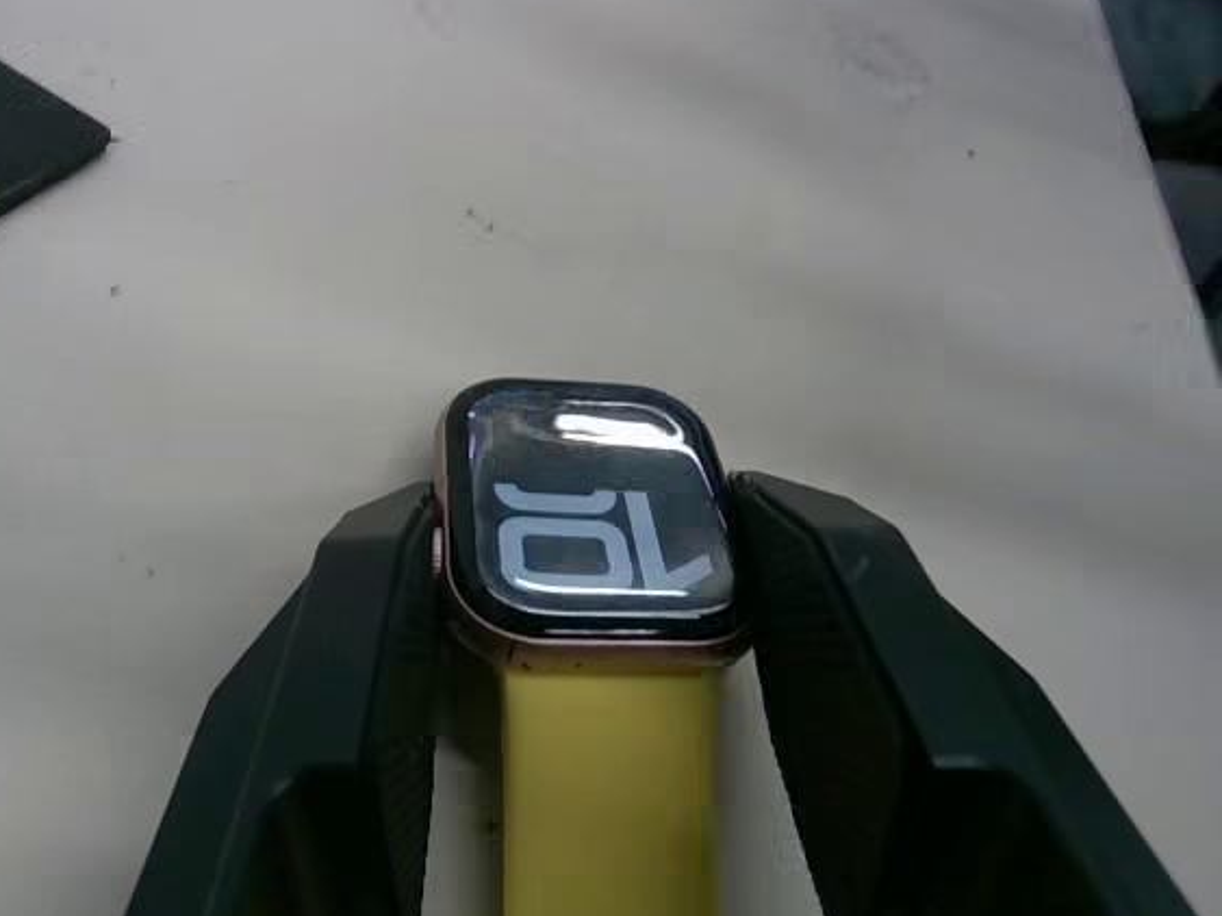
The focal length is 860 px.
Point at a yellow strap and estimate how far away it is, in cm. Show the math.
Pixel: (606, 749)
Opposite edges: (504, 806), (715, 806)
Size in the image = 715 − 504 = 211 px
Real size ≈ 2.2 cm
Distance from the camera = focal length × real size ÷ size in the image = 860 × 2.2 ÷ 211 = 9.0 cm
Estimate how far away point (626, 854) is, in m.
0.082
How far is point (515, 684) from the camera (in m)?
0.088
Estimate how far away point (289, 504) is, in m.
0.112
